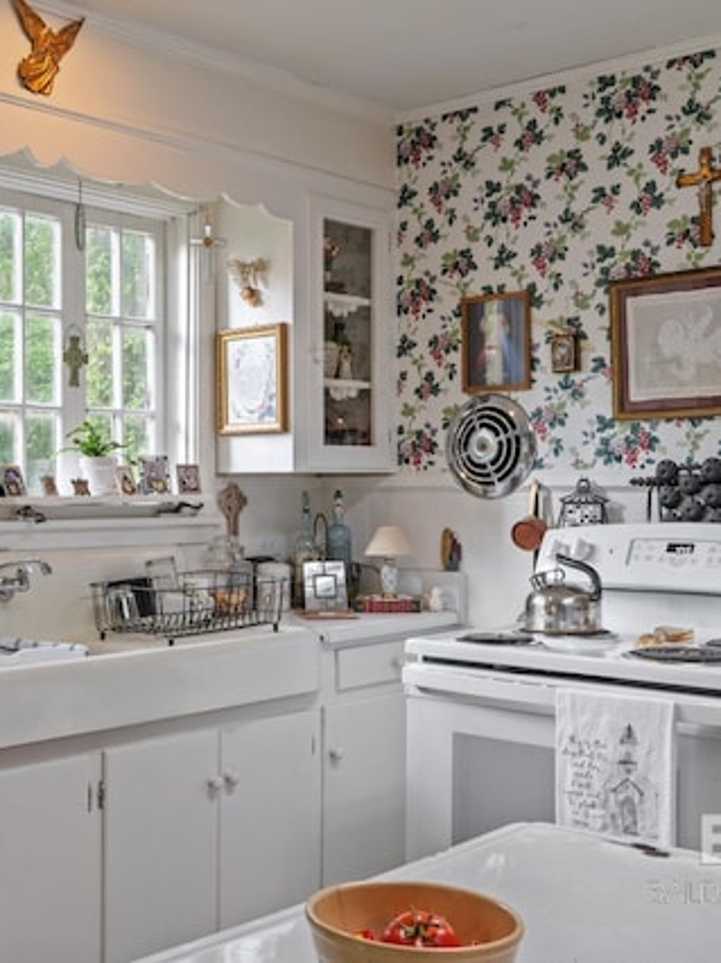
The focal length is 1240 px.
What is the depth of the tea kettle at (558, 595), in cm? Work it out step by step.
Opposite edges: (524, 600), (602, 599)
Real size: about 21.3 cm
Size in pixels = sqrt((602 - 524)^2 + (600 - 599)^2) = 78 px
Distance = focal length * real size / size in pixels = 1240 * 21.3 / 78 = 338.6 cm
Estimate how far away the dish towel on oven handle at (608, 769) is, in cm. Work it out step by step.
Opposite edges: (616, 692), (616, 837)
Real size: about 32.8 cm
Size in pixels = 837 - 692 = 145 px
Distance = focal length * real size / size in pixels = 1240 * 32.8 / 145 = 280.5 cm
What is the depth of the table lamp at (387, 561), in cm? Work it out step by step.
Opposite edges: (400, 528), (381, 592)
Real size: about 22.2 cm
Size in pixels = sqrt((400 - 381)^2 + (592 - 528)^2) = 67 px
Distance = focal length * real size / size in pixels = 1240 * 22.2 / 67 = 410.9 cm
